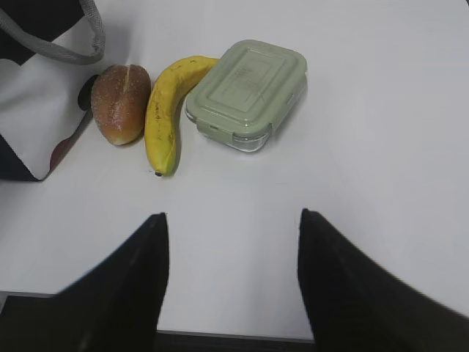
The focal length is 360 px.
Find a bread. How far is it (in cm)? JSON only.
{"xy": [121, 103], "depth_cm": 41.0}
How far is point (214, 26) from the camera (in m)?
0.571
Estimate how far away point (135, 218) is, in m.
0.384
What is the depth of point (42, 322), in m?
0.064
